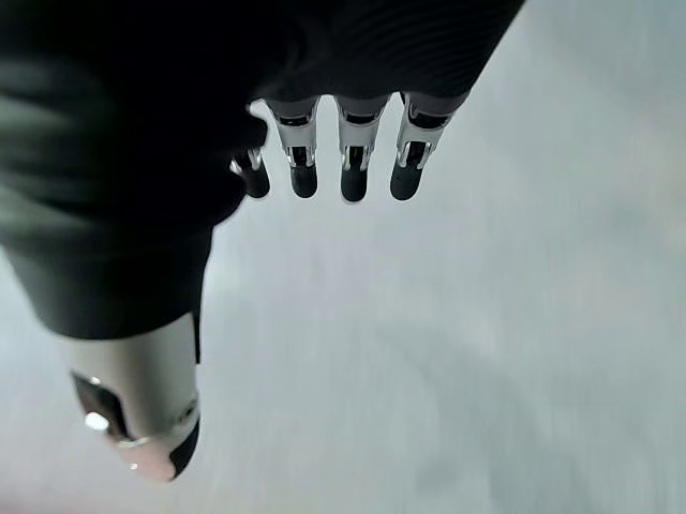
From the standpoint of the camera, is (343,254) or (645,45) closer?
(343,254)

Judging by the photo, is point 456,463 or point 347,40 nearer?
point 347,40

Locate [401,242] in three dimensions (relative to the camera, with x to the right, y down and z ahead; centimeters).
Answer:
(7.6, -3.1, 34.1)

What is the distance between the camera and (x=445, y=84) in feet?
0.301

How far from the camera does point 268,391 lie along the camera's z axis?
0.881 feet

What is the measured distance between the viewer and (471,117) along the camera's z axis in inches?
15.77

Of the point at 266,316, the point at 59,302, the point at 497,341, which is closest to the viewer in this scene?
the point at 59,302

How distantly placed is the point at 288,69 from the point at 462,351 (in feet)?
1.087

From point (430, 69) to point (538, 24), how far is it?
0.533 metres

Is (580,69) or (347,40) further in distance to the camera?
(580,69)

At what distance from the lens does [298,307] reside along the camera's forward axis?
0.952ft

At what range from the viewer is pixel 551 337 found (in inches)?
15.19

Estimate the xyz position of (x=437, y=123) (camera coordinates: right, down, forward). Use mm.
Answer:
(43, -57, 129)

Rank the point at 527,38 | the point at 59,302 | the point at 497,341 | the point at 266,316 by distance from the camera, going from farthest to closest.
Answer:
1. the point at 527,38
2. the point at 497,341
3. the point at 266,316
4. the point at 59,302

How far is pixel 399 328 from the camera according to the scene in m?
0.321

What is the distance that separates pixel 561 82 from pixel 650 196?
0.223m

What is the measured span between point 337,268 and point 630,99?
0.548m

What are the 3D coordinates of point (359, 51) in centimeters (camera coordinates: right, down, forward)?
(0.7, -4.8, 7.4)

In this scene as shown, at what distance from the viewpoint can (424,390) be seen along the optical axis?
318 millimetres

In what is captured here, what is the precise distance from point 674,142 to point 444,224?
494 millimetres

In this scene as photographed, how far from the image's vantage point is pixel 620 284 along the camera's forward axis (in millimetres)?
446

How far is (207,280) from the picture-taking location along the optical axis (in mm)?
269

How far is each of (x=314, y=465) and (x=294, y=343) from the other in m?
0.097
